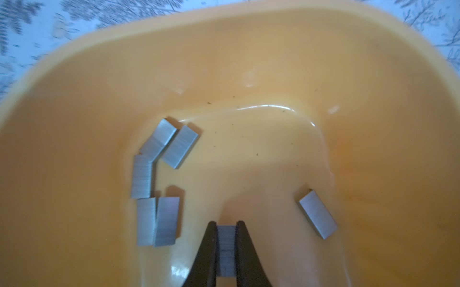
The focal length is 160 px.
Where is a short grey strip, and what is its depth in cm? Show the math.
Location: (152, 148)
Opposite edges: (146, 156), (170, 123)
Apparent span = sqrt((170 - 146)^2 + (156 - 123)^2) = 41 px
Actual span ≈ 2.6 cm
Distance = focal length * actual span / apparent span = 160 * 2.6 / 41 = 10.1 cm
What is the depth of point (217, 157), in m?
0.11
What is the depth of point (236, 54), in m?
0.08
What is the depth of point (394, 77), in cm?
6.4
